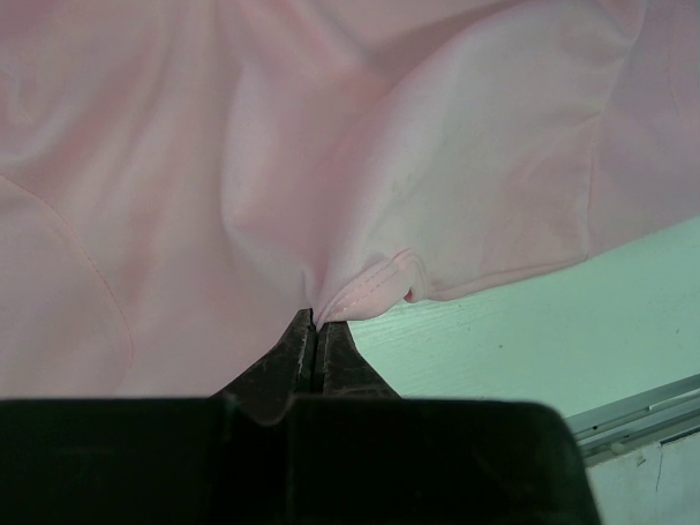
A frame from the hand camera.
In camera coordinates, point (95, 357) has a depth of 9.5 inches.
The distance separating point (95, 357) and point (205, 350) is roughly 2.3 inches.
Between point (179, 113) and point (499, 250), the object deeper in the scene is point (499, 250).
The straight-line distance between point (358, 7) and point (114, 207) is 6.8 inches.
